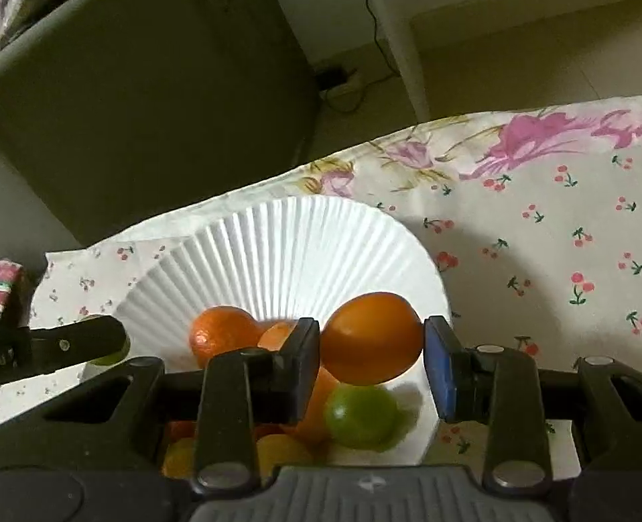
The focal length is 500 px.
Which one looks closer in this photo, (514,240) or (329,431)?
(329,431)

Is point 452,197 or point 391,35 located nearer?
point 452,197

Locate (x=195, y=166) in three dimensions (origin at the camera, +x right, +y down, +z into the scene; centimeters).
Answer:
(-16.2, -11.8, 61.8)

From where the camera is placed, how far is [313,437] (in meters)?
0.193

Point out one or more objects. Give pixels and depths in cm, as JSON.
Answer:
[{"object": "flowered cloth", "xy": [522, 139], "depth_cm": 30.3}, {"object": "orange fruit", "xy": [372, 337], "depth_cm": 13.1}]

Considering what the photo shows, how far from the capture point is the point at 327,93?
1123mm

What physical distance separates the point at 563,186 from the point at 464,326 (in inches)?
4.12

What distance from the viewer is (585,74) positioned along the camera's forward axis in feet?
2.776

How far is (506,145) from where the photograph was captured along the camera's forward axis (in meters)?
0.306

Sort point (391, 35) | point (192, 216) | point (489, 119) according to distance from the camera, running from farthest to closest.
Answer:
point (391, 35) → point (192, 216) → point (489, 119)

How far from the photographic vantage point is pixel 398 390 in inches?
7.74

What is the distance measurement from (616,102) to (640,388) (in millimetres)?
286

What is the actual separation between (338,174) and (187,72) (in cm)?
38.1

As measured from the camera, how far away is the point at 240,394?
8.2cm

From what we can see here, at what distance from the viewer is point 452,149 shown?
329 millimetres

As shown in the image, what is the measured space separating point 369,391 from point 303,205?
5.14 inches

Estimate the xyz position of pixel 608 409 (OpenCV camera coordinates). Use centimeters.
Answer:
(4.5, 2.5, 6.8)

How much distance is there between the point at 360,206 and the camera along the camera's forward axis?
254mm
